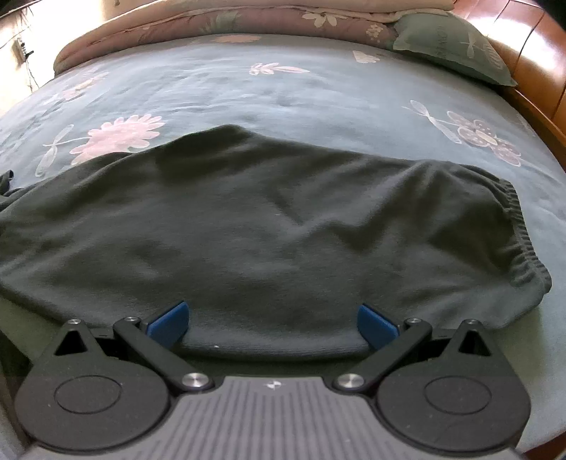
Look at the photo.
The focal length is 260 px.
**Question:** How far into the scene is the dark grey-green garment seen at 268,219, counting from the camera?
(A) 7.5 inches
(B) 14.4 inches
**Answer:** (A) 7.5 inches

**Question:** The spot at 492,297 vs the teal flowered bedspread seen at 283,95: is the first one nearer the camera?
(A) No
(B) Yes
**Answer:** (B) Yes

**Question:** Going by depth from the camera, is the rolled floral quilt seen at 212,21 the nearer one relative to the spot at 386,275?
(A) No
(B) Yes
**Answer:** (A) No

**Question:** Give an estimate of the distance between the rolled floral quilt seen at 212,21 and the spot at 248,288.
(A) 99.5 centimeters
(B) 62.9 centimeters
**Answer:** (A) 99.5 centimeters

